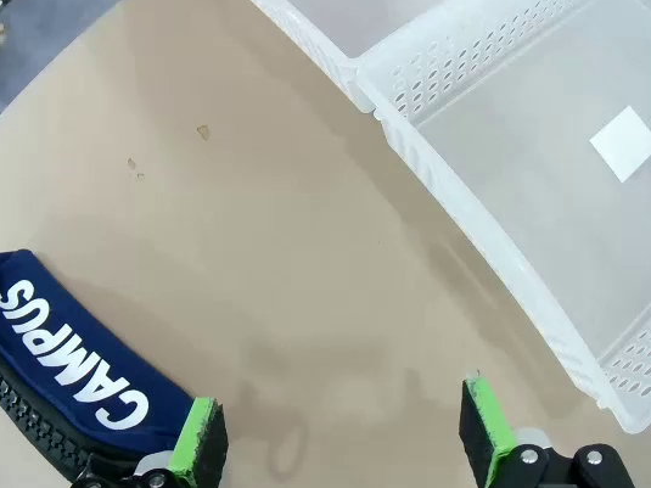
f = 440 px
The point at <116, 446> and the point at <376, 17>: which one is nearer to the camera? The point at <116, 446>.
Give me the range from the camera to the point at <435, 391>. 23.4 cm.
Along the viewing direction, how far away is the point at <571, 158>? 24.3 cm.
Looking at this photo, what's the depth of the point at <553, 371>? 22.5 cm.
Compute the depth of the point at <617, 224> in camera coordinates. 23.1 cm.
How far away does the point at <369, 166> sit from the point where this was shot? 26.5 cm.
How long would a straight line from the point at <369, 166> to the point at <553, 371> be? 16.5 cm.
